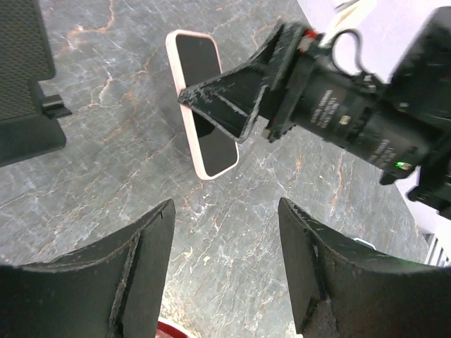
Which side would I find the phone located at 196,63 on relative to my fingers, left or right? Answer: left
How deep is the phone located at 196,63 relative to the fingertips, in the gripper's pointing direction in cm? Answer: 18.2
